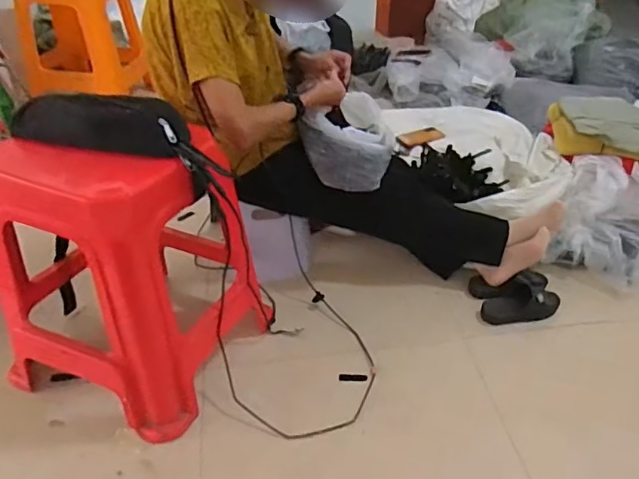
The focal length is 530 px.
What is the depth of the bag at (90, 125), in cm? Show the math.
Edges: (14, 113), (190, 132)
Real size ≈ 29.9 cm
Size in the image = √((190 − 14)² + (132 − 113)²) = 177 px
Distance from the camera = focal length × real size / size in the image = 530 × 29.9 / 177 = 89.5 cm
